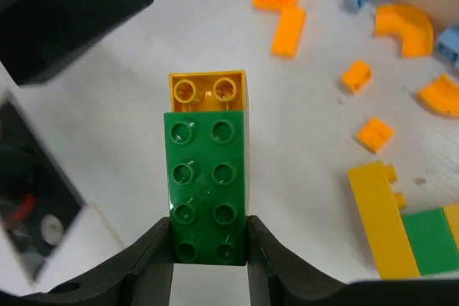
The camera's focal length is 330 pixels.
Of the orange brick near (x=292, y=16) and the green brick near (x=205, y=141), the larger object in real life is the green brick.
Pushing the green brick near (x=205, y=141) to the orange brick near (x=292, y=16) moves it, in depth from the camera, farther
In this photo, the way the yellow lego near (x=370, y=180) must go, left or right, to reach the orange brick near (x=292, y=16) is left.
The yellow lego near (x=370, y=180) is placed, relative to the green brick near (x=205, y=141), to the right in this shot.
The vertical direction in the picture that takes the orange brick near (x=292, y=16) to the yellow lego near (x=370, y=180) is down.
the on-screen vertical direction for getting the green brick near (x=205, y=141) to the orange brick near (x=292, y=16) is up
